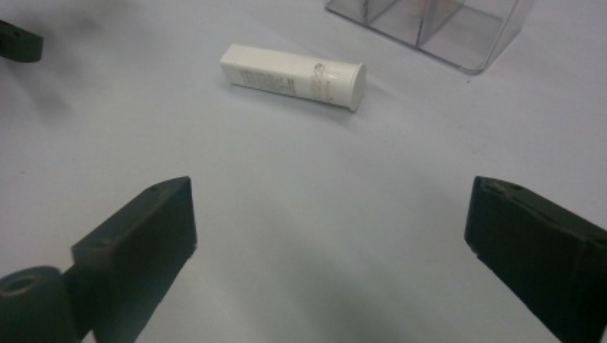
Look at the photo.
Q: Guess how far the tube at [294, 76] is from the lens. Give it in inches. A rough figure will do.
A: 7 inches
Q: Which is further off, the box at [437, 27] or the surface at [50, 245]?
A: The box at [437, 27]
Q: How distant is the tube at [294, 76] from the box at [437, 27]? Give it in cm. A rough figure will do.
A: 10 centimetres
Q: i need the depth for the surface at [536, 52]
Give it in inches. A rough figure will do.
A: 8 inches
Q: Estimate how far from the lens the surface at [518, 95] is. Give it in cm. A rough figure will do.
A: 18 centimetres
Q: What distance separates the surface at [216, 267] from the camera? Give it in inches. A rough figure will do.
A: 6 inches
